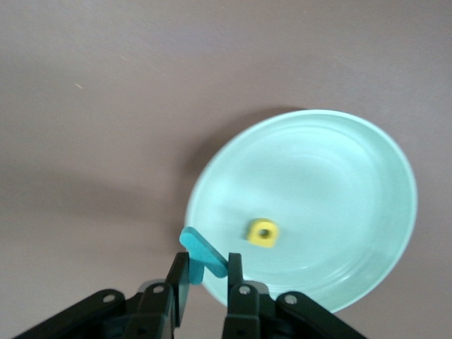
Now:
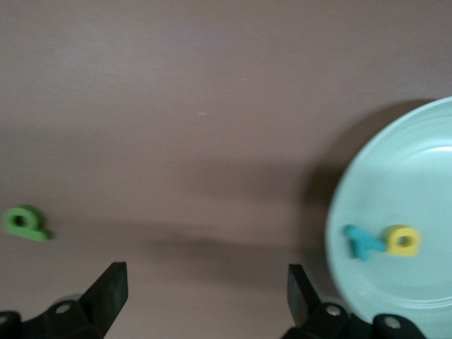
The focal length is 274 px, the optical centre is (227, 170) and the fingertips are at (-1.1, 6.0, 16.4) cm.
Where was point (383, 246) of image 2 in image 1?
[246, 234]
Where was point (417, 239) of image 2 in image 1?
[276, 233]
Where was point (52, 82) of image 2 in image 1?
out of view
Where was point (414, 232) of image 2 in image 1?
[274, 227]
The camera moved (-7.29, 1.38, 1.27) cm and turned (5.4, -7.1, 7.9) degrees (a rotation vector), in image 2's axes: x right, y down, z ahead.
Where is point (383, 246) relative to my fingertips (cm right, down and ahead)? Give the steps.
Match in image 1: (246, 234)
Lens distortion: small
Corrected for the turn = (246, 234) rotated by (-5.4, 7.1, -7.9) degrees = (292, 258)
Shift in x = 292 − 383 = -91 px
Pixels from centre = 292 − 227 = 65 px
Depth = (focal length × move right − pixels from centre × move ahead) ÷ shift = (274 × (-7.29) − 65 × 1.27) ÷ (-91) = (-1997.46 − 82.55) ÷ (-91) = -2080.01 ÷ (-91) = 22.9 cm
Right of the camera ≈ 13.2 cm
Down from the camera ≈ 6.4 cm
From the fingertips = (right, down, depth) − fingertips = (13.2, 6.4, 22.9) − (-1.1, 6.0, 16.4) = (14.3, 0.4, 6.5) cm
Between the fingers? no
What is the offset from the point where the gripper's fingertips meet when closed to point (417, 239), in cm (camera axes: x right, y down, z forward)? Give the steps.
Match in image 1: (276, 233)
Lens distortion: small
Corrected for the turn = (276, 233) rotated by (-5.4, 7.1, -7.9) degrees = (324, 253)
Shift in x = 324 − 417 = -93 px
Pixels from centre = 324 − 227 = 97 px
Depth = (focal length × move right − pixels from centre × move ahead) ÷ shift = (274 × (-7.29) − 97 × 1.27) ÷ (-93) = (-1997.46 − 123.19) ÷ (-93) = -2120.65 ÷ (-93) = 22.8 cm
Right of the camera ≈ 16.0 cm
Down from the camera ≈ 5.8 cm
From the fingertips = (right, down, depth) − fingertips = (16.0, 5.8, 22.8) − (-1.1, 6.0, 16.4) = (17.1, -0.2, 6.4) cm
Between the fingers? no
